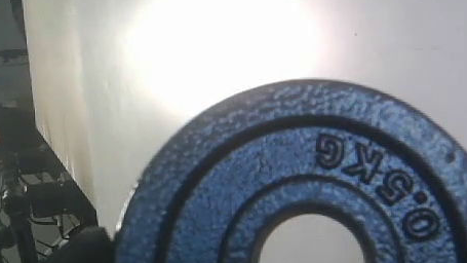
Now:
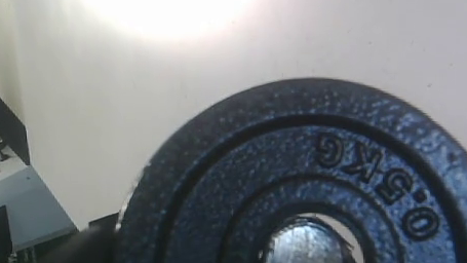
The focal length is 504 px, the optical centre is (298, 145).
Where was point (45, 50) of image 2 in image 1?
[109, 142]
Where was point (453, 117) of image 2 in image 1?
hidden
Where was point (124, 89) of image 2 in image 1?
hidden
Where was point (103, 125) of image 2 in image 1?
hidden
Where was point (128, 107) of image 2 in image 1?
hidden
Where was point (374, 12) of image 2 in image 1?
hidden
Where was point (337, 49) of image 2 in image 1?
hidden
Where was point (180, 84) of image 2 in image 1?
hidden
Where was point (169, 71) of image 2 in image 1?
hidden
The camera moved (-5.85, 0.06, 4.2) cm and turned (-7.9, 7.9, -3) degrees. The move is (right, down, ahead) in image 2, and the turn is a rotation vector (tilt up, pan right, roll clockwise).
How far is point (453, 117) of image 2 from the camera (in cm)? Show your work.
In image 1: hidden, so can't triangulate
Depth: about 22.5 cm
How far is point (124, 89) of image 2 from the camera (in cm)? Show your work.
In image 1: hidden, so can't triangulate
Depth: about 54.4 cm
